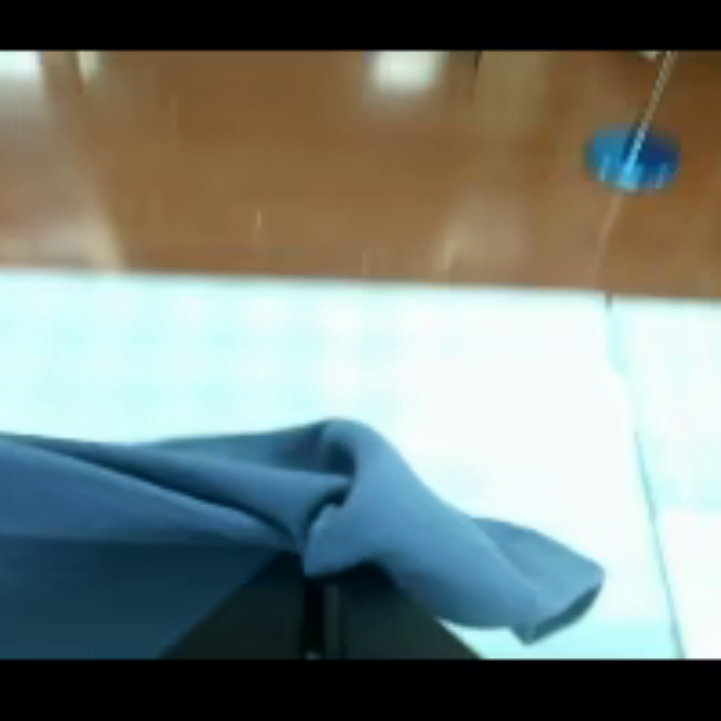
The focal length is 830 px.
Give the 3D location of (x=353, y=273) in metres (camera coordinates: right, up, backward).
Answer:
(-0.008, 0.092, -0.885)

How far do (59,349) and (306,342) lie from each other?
231 millimetres

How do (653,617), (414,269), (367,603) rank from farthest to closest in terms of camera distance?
1. (414,269)
2. (653,617)
3. (367,603)

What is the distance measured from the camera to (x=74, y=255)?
88.0cm

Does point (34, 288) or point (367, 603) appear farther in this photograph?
point (34, 288)

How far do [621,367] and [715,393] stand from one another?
84mm

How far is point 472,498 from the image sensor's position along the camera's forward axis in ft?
2.283

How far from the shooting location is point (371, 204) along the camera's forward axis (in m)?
0.955

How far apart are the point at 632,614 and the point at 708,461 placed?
16.5 cm

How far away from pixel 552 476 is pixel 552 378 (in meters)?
0.104

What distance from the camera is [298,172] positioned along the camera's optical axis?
984 mm

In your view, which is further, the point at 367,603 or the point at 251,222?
the point at 251,222

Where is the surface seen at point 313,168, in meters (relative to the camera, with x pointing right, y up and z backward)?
(-0.056, 0.226, -0.989)

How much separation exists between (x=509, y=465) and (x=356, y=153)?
467 mm

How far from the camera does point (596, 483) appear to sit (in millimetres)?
710

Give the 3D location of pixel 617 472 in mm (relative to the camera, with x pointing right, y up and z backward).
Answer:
(218, -96, -717)

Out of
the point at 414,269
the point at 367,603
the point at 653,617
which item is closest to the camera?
the point at 367,603

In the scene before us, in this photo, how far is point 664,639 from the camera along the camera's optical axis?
2.070 feet

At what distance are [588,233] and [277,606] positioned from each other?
86.1 cm

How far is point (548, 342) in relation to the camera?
0.802 meters

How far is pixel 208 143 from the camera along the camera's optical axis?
39.75 inches

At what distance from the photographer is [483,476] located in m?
0.709
